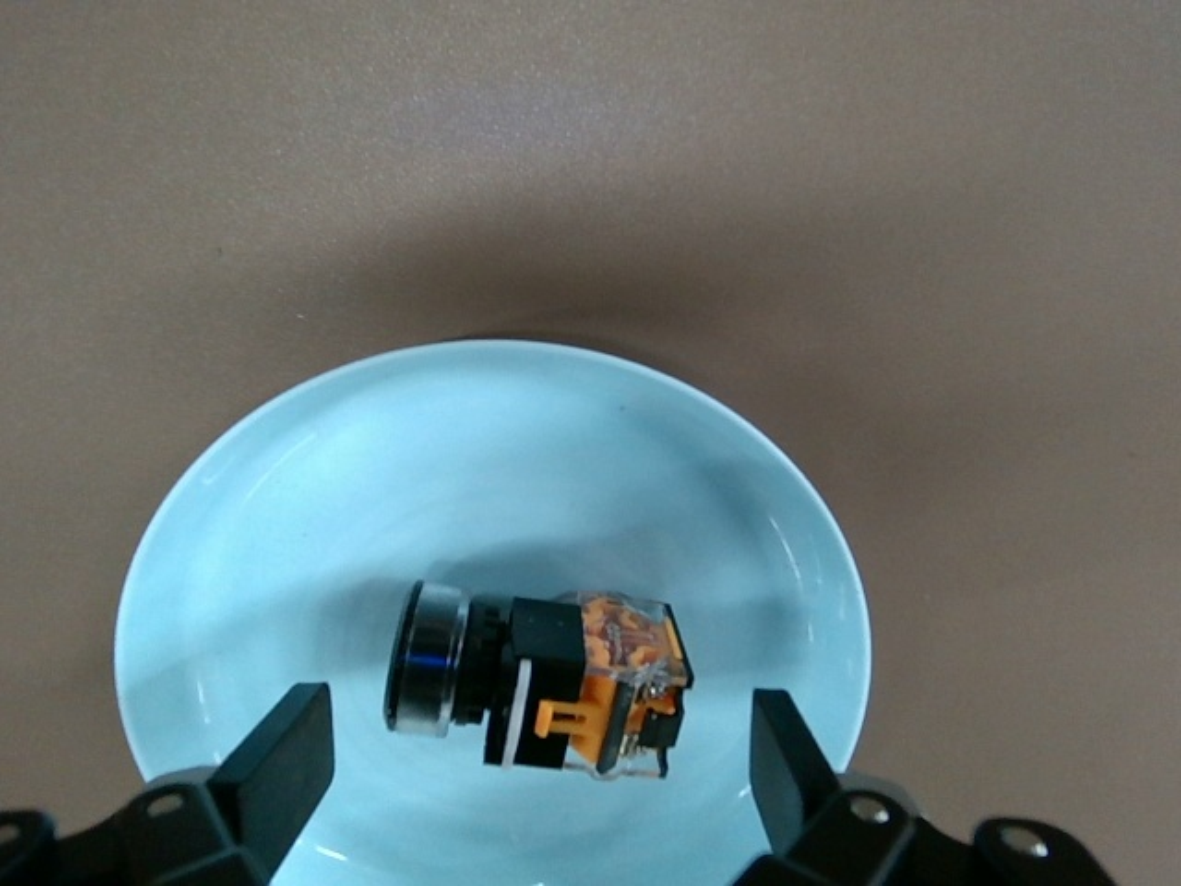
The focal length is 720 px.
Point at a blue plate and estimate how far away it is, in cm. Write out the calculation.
Position in the image: (530, 469)
Opposite edges: (119, 613), (866, 613)
Size in pixels = 866 − 119 = 747 px
Real size ≈ 17.8 cm
Distance = focal length × real size / size in pixels = 720 × 17.8 / 747 = 17.2 cm
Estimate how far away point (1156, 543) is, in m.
0.20
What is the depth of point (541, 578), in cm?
18.9
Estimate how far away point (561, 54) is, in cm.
15.1
